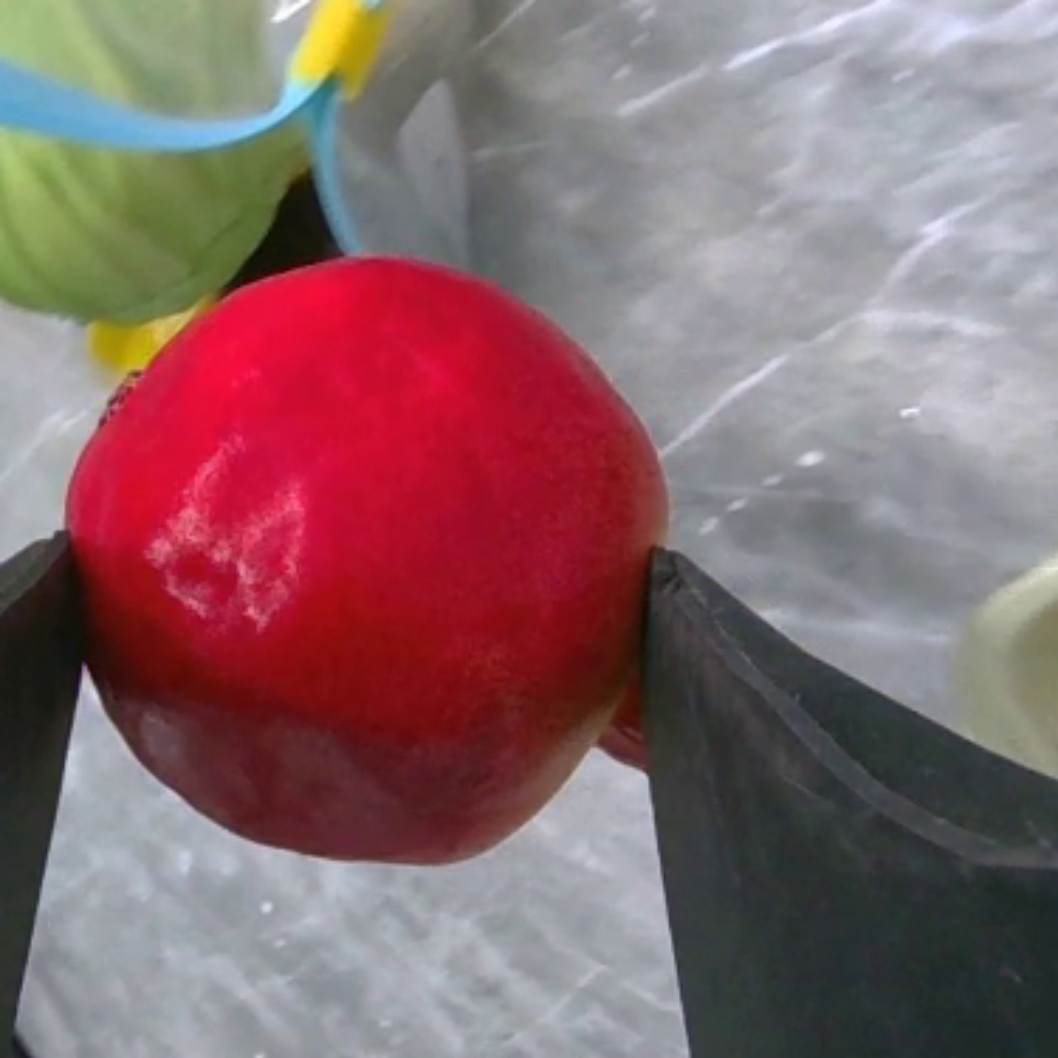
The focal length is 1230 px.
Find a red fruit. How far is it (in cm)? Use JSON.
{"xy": [373, 495], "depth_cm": 12.5}
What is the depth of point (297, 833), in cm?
13.6
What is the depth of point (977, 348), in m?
0.267
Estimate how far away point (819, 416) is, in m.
0.285
